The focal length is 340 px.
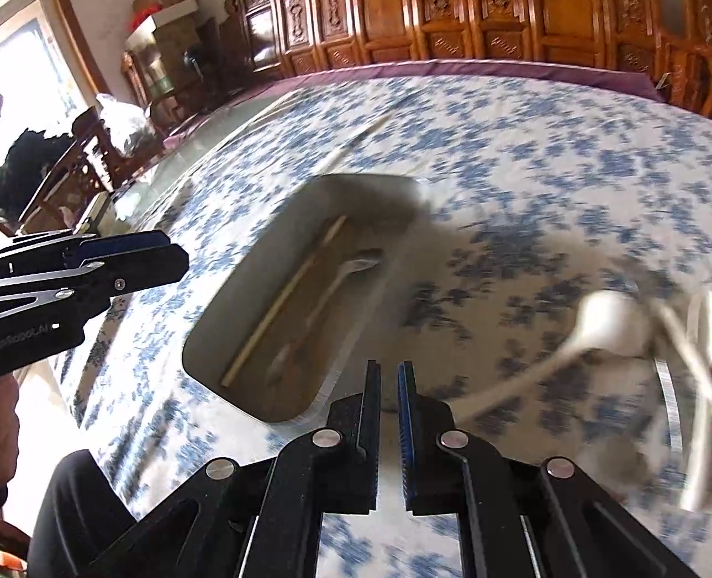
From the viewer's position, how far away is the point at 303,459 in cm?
7.2

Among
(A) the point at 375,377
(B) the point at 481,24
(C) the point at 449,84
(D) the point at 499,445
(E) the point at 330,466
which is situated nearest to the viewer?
(E) the point at 330,466

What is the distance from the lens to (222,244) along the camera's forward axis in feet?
1.245

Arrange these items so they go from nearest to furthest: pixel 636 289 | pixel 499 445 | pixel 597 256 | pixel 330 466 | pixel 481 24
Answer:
pixel 330 466 < pixel 499 445 < pixel 636 289 < pixel 597 256 < pixel 481 24

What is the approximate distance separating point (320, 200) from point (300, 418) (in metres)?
0.206

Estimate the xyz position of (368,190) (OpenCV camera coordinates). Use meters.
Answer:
(0.010, -0.086, 0.289)

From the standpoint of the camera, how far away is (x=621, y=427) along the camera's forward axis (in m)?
0.144

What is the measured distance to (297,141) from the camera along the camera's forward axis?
51.3 cm

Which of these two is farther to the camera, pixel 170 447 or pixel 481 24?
pixel 481 24

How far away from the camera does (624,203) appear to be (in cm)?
24.5

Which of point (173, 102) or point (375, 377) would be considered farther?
point (173, 102)

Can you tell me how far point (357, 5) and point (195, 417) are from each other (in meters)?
1.516

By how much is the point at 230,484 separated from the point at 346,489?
0.026 metres

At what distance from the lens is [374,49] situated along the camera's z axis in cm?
115.8

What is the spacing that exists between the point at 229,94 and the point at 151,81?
1.635 feet

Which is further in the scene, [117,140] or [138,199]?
[117,140]

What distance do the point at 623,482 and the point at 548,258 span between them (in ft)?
0.581

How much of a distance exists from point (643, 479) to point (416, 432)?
0.547ft

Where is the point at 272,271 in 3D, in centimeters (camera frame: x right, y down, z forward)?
(-7.0, -1.4, 27.9)

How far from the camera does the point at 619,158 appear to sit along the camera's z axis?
286 mm

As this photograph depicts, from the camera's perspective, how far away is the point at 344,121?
20.18 inches

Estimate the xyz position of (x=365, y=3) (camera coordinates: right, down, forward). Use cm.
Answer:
(0.4, -116.8, 102.7)

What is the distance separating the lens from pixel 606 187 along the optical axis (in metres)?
0.264
